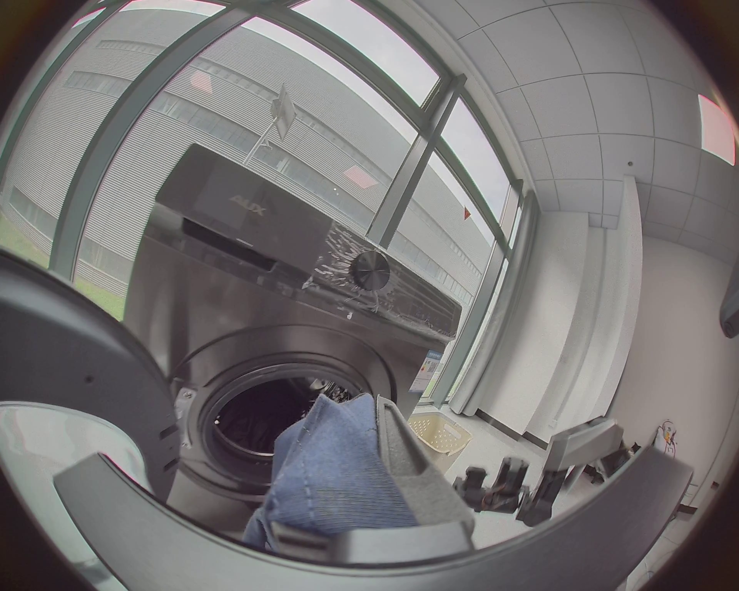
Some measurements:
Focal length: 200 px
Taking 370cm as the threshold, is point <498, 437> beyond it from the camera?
nope
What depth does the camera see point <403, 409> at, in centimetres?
43.4cm
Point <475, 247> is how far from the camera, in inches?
71.2in
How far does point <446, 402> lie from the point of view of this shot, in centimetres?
202.1cm
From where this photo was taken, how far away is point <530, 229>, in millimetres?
1995mm
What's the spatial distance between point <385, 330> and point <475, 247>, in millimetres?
1863mm
